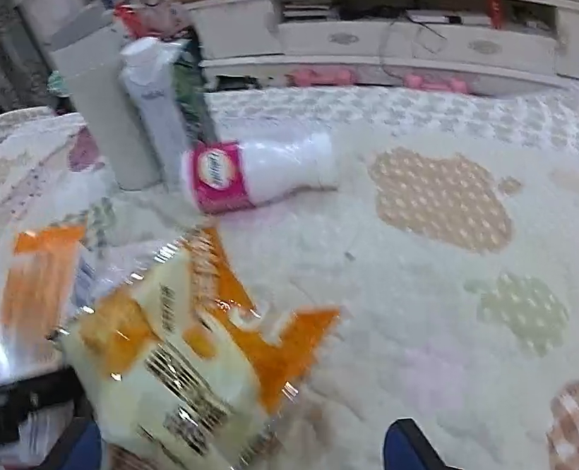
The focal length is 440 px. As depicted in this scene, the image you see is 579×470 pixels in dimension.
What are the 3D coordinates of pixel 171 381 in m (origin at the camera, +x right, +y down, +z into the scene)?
(-0.043, 0.053, 0.147)

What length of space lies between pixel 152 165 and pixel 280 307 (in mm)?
205

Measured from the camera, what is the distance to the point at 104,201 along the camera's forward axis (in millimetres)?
367

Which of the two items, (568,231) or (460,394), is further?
(568,231)

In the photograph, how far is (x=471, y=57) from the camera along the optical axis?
4.619ft

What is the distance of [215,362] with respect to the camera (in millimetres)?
157

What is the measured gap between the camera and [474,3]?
4.436ft

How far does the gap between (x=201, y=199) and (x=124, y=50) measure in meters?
0.128

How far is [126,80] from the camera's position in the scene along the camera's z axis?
297 millimetres

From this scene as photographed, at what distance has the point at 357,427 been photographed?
174 millimetres

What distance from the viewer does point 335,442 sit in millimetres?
170

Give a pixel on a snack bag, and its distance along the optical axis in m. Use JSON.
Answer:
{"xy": [190, 368], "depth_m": 0.152}

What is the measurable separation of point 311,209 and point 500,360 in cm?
15.9

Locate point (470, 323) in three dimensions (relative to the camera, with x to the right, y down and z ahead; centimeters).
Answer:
(9.2, 4.1, 20.5)

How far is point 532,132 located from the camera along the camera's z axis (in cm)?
34.2

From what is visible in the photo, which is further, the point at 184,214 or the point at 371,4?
the point at 371,4

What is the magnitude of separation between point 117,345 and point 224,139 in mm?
293

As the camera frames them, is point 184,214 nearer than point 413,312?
No
